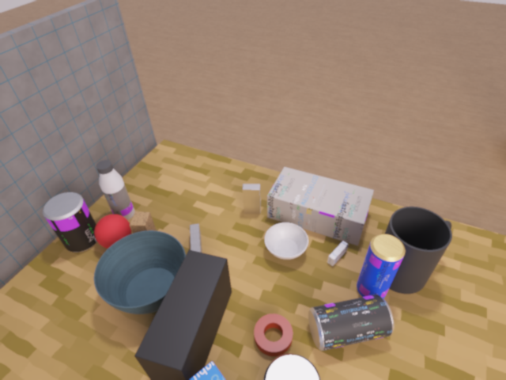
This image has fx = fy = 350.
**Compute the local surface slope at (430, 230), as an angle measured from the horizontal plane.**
90 degrees

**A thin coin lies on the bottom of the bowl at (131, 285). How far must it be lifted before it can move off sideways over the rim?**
8 centimetres

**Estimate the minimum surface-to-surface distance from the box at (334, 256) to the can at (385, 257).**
5 centimetres

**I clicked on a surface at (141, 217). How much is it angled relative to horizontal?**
0 degrees

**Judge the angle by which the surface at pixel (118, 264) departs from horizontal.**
69 degrees

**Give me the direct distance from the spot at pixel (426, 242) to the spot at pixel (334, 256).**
17 centimetres

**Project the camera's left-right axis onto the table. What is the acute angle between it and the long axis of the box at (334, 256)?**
46 degrees

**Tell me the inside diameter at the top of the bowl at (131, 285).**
15 centimetres

